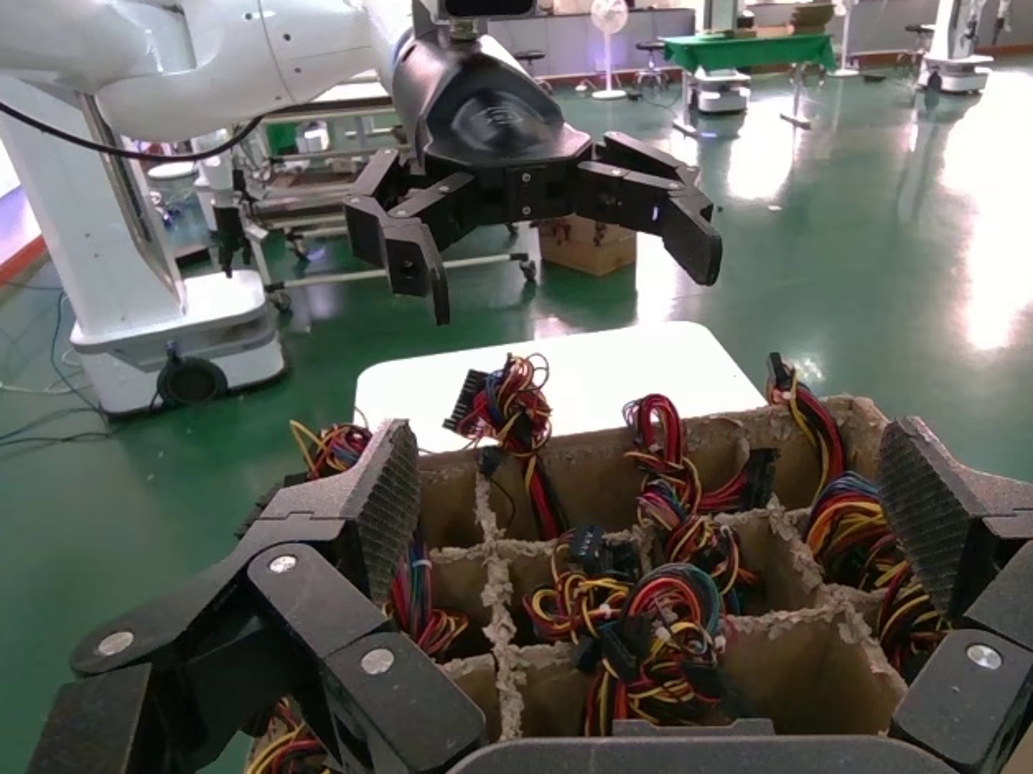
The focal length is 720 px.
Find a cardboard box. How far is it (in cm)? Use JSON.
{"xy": [590, 246], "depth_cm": 295.3}
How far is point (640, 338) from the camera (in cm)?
118.8
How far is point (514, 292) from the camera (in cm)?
298.8
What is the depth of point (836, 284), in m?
2.999
